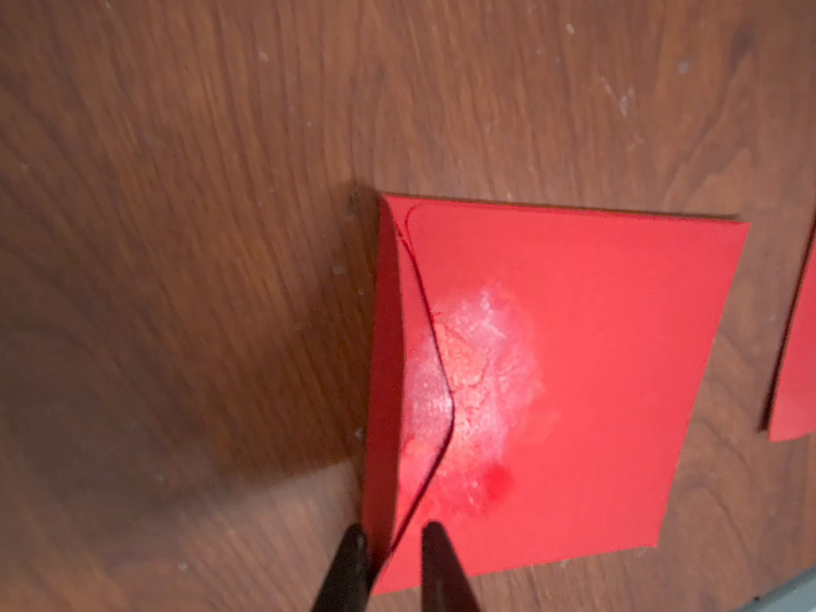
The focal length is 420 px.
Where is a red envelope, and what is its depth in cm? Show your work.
Location: (573, 379)
Edge pixels: (539, 564), (565, 209)
Size in pixels = sqrt((565 - 539)^2 + (564 - 209)^2) = 356 px
Real size: about 10.4 cm
Depth = focal length * real size / size in pixels = 420 * 10.4 / 356 = 12.3 cm
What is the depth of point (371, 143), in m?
0.10
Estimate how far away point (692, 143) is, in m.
0.12
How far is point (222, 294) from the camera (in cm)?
9.7
